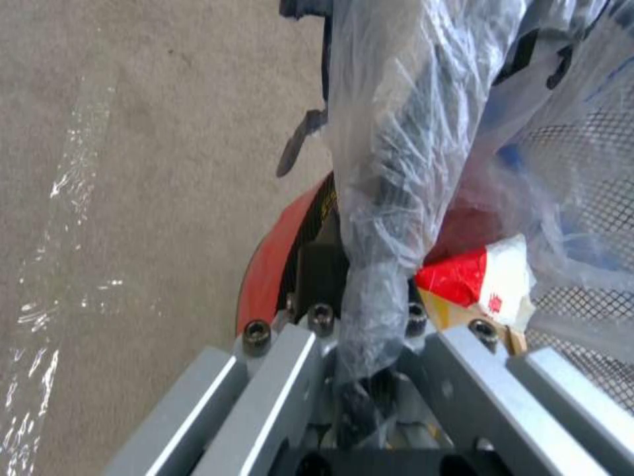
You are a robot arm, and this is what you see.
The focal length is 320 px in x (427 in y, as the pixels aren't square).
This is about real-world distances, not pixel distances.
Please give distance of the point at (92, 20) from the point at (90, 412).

43.8 cm

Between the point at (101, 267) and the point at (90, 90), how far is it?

20.7 cm

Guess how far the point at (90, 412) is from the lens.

34.9 cm

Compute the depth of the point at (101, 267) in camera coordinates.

39.7 cm

